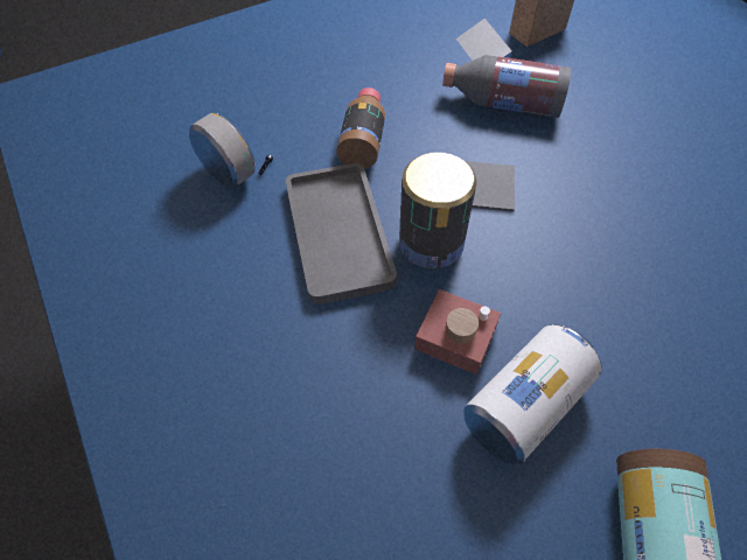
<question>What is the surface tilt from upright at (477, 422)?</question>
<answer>0 deg</answer>
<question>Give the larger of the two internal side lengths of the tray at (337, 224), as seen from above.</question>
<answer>168 millimeters</answer>
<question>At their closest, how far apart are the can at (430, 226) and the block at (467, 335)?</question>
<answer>41 millimeters</answer>
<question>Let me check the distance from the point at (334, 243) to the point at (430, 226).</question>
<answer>128 millimeters</answer>
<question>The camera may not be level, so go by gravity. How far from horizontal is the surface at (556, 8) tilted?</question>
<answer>90 deg</answer>
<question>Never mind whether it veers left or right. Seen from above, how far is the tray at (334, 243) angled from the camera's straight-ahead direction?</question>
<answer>12 deg</answer>
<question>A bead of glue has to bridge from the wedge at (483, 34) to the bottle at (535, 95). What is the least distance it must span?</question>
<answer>37 millimeters</answer>
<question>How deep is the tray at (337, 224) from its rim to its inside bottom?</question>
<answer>10 millimeters</answer>
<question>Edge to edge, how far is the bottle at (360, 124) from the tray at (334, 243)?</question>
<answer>6 millimeters</answer>
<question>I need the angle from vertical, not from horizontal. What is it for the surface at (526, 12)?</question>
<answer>0 deg</answer>
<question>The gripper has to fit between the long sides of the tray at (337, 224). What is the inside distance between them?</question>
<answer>84 millimeters</answer>
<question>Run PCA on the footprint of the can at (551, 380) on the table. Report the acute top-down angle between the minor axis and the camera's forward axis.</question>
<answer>44 deg</answer>
